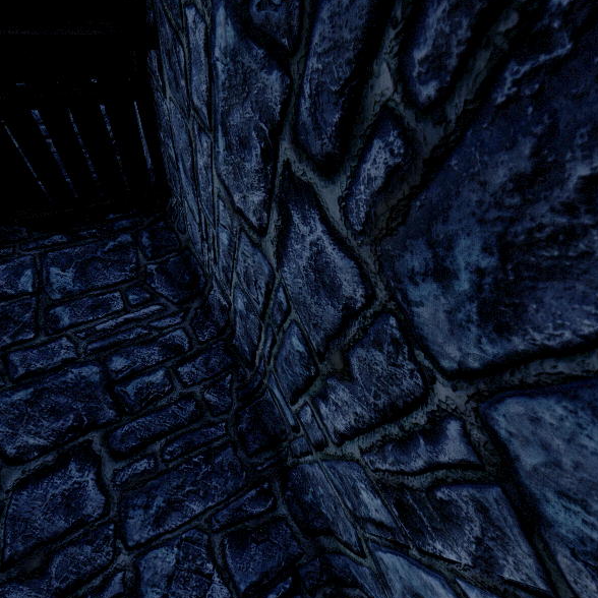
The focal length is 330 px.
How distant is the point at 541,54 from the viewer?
567 mm

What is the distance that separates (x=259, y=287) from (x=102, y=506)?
9.10 ft

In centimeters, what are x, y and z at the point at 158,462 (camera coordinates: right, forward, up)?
(-149, 349, -174)

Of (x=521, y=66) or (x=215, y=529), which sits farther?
(x=215, y=529)

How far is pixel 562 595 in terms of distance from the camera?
3.01ft

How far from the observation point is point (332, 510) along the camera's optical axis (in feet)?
9.28

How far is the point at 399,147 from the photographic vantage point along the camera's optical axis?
0.91 metres

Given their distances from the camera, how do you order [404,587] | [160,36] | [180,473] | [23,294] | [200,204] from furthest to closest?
1. [23,294]
2. [180,473]
3. [200,204]
4. [160,36]
5. [404,587]

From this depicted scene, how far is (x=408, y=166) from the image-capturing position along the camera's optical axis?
0.90 m

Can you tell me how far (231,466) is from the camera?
3592 mm

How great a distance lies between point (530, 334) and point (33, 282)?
5.17 meters

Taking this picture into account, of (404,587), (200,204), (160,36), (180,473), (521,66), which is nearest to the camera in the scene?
(521,66)

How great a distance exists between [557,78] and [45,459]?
4.53 meters

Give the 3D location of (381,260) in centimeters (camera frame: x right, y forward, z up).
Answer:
(29, 113, 13)

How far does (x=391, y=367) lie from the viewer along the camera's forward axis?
51.2 inches

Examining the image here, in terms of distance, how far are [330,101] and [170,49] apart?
203 cm

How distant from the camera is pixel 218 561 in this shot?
3172 mm

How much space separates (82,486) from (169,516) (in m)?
0.90

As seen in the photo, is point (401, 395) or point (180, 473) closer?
point (401, 395)

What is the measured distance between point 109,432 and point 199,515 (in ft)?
4.25

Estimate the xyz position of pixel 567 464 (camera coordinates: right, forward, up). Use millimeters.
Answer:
(661, 772, -406)

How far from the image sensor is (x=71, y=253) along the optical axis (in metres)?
4.47

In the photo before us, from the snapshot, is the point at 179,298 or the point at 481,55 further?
the point at 179,298
